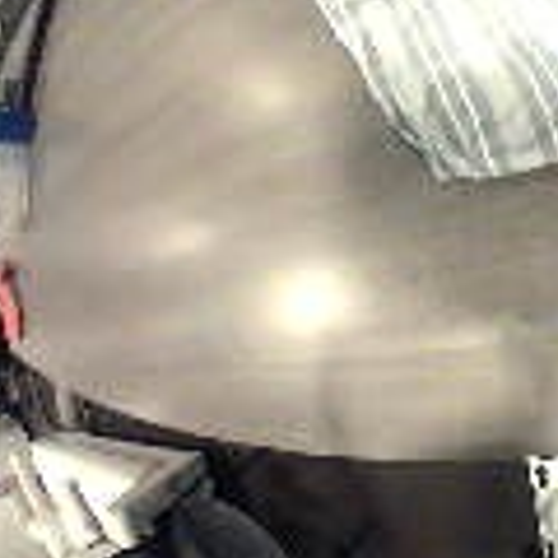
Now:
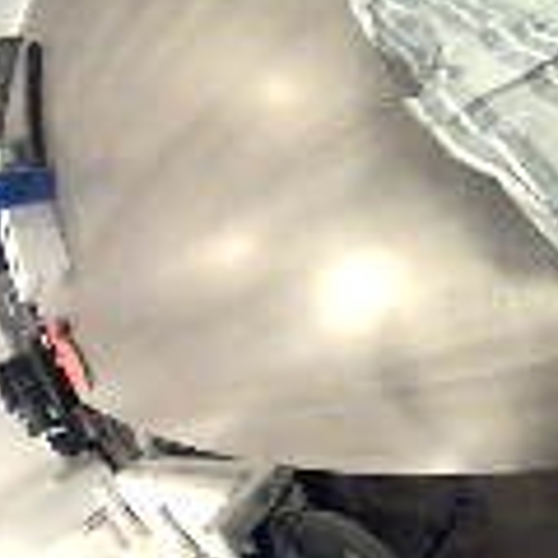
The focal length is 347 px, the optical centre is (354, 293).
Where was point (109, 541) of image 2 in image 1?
[15, 509]
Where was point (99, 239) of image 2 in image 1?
[61, 193]
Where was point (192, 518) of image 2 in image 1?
[99, 496]
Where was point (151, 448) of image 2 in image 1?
[70, 415]
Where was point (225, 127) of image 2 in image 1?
[195, 109]
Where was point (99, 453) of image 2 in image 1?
[19, 419]
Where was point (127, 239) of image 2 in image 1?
[88, 194]
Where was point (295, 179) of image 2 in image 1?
[241, 164]
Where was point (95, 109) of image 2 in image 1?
[90, 68]
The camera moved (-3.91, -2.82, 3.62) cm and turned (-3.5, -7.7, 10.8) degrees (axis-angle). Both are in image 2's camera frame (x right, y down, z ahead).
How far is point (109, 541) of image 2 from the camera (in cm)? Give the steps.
Same point in image 1: (15, 509)
Lens distortion: too large to triangulate
Estimated depth ≈ 282.8 cm
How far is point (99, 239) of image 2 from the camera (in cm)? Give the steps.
Same point in image 1: (61, 193)
Lens distortion: too large to triangulate
Estimated depth ≈ 49.9 cm
